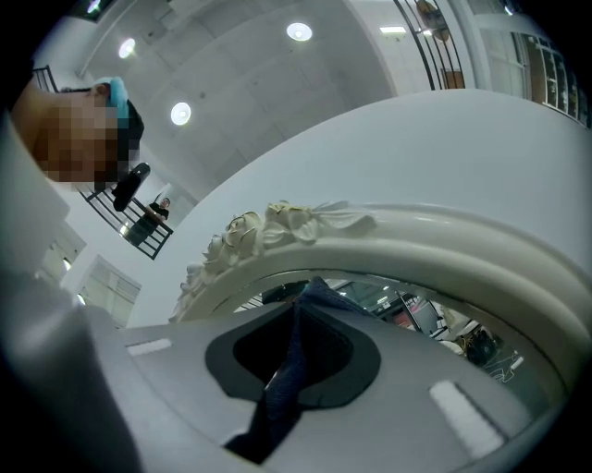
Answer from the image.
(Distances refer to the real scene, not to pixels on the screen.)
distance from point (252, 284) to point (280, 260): 6 cm
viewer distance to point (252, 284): 16 cm
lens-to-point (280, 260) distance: 13 cm
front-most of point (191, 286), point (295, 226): Point (295, 226)
